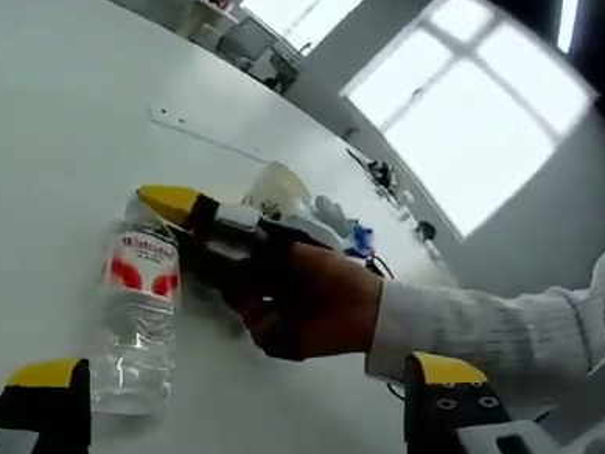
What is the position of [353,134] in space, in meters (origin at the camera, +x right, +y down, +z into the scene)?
(0.475, -0.817, 2.835)

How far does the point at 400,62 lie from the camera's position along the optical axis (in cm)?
266.9

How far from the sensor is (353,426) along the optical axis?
322 mm

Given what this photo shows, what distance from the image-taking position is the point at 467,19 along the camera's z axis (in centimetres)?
231.0

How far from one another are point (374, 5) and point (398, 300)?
3480 mm

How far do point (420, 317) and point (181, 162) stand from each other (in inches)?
13.47

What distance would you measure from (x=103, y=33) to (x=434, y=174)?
2485 mm

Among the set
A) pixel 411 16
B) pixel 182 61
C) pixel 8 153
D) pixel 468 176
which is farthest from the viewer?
pixel 411 16

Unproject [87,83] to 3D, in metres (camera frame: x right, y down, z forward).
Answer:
(-0.287, -0.199, 0.346)

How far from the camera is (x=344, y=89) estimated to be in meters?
2.905

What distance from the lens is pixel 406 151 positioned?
2625mm

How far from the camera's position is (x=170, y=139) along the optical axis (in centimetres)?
42.2

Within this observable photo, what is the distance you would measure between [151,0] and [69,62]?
1.183 metres

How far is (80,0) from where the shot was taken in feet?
1.653

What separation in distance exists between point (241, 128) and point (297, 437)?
0.596 metres

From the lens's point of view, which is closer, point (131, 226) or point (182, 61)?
point (131, 226)

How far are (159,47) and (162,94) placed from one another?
10.78 inches

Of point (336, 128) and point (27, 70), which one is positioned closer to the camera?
point (27, 70)

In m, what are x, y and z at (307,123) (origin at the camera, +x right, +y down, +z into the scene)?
(0.027, -0.432, 1.333)

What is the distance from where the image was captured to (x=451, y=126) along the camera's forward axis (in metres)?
2.422

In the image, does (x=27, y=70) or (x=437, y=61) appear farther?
(x=437, y=61)

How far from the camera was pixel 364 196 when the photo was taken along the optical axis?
3.918 ft

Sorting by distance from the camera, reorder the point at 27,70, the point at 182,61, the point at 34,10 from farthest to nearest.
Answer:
1. the point at 182,61
2. the point at 34,10
3. the point at 27,70
